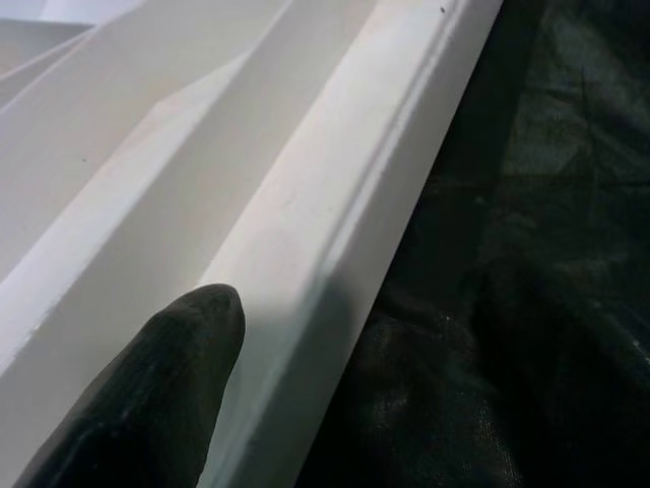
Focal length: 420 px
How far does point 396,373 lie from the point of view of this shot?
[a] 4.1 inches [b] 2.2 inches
a

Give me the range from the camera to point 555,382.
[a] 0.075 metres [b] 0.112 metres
a

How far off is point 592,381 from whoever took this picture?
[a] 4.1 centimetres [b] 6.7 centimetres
b

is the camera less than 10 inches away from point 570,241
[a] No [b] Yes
b

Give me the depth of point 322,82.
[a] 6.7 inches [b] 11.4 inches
a

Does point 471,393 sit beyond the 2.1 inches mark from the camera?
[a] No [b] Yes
b

